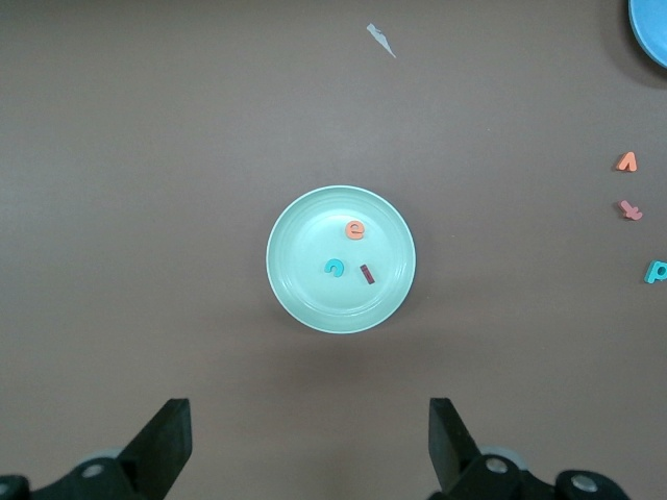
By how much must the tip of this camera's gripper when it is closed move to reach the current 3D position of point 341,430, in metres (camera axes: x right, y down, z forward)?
(0.017, 0.194, 0.421)

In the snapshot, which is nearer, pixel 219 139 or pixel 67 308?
pixel 219 139

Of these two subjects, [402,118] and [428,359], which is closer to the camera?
[402,118]

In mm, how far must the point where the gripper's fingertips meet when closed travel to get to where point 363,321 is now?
385

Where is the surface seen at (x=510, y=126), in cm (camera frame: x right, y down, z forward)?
(22.9, -16.9, 53.1)

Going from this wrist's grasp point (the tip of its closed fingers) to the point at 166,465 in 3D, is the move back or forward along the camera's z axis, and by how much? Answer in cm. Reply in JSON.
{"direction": "back", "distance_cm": 3.6}

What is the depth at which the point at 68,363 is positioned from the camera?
591mm

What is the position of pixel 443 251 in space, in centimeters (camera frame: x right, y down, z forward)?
(14.6, -0.4, 55.2)

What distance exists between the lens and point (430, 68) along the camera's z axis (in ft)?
1.728

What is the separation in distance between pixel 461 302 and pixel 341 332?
0.171 metres

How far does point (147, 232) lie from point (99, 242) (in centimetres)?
7.2

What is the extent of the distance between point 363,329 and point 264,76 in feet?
1.189

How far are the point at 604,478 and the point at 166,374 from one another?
59.5cm

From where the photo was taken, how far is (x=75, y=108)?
1.803 feet

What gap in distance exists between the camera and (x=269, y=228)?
0.558m

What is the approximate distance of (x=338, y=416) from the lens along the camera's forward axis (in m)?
0.583

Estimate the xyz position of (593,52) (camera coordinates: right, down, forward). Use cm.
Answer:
(33.2, -26.1, 51.7)

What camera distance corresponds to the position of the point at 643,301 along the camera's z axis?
21.61 inches

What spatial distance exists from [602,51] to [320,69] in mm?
366

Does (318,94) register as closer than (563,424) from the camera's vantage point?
Yes

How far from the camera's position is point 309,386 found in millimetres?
580

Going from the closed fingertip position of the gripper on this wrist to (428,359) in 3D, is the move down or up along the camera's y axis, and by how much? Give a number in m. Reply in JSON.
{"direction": "down", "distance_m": 0.086}

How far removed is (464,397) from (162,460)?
1.722 feet

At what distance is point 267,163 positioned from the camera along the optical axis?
1.798 feet

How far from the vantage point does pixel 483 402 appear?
57.3 cm
